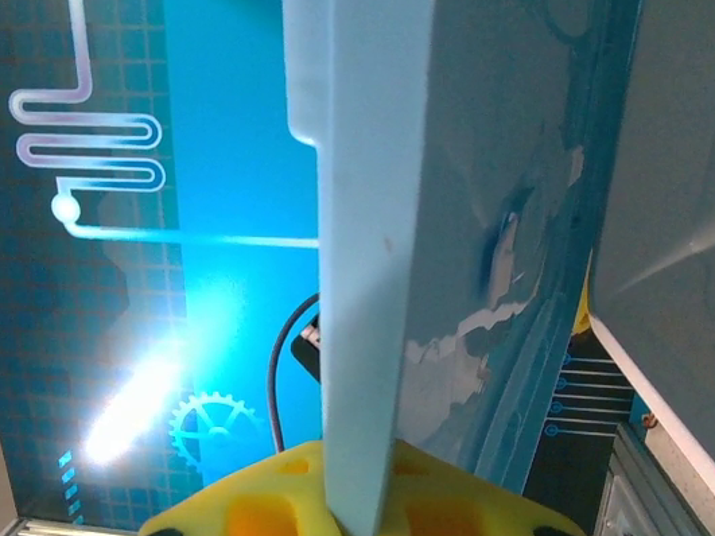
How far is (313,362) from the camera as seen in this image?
417mm

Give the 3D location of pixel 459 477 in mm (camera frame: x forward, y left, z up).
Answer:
(75, -15, -30)

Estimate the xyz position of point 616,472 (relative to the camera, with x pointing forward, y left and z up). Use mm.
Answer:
(700, -345, -272)

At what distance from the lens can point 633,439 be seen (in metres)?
0.66

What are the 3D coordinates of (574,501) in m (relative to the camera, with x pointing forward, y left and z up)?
(0.752, -0.311, -0.335)

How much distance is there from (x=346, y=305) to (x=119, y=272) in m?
0.73

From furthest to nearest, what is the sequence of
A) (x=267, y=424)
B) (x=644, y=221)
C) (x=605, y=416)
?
1. (x=267, y=424)
2. (x=605, y=416)
3. (x=644, y=221)

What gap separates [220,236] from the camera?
0.68 m

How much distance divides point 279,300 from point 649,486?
49.8 centimetres

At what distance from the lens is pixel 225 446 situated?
78.3 cm

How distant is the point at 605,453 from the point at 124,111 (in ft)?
2.55

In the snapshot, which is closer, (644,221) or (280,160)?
(644,221)

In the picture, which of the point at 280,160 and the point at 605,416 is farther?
the point at 605,416

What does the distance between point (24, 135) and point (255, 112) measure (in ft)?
1.01

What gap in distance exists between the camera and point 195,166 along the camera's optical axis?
25.89 inches

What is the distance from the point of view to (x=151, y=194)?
675mm

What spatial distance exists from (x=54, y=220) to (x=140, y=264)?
5.12 inches

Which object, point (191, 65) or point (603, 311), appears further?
point (191, 65)

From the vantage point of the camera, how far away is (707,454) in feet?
0.69

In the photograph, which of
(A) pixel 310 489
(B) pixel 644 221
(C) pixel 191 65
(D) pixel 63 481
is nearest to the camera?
(A) pixel 310 489

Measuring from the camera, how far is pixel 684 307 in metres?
0.33

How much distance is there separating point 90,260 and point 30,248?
3.54 inches

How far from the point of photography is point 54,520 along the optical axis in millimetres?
869
